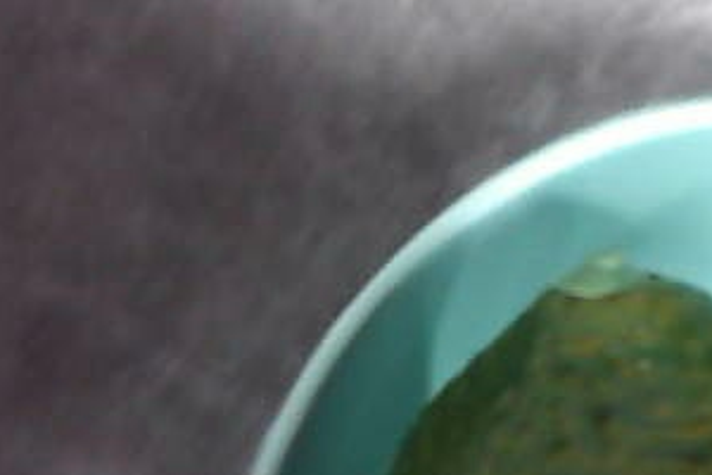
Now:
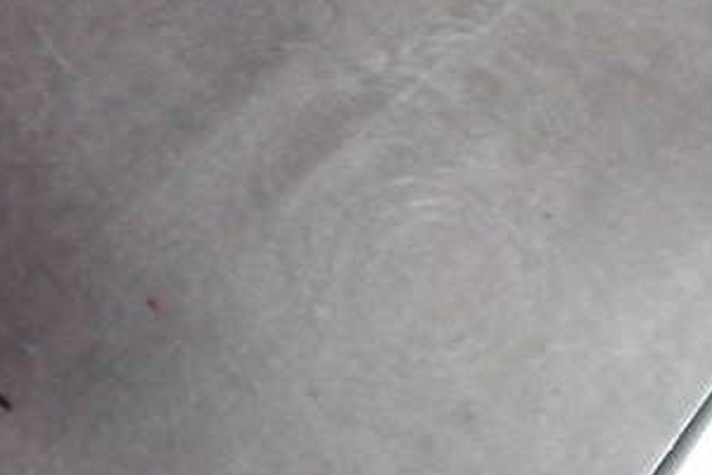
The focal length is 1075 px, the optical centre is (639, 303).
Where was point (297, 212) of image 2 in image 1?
hidden
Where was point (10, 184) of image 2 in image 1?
out of view
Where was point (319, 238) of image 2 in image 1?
out of view
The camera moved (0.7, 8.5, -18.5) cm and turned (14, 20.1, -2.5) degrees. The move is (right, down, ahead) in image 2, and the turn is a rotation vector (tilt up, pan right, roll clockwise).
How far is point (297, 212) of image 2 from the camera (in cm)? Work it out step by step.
Same point in image 1: hidden, so can't triangulate
Estimated depth ≈ 31.9 cm
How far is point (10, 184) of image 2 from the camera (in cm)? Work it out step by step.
Same point in image 1: out of view, so can't triangulate
Estimated depth ≈ 28.2 cm
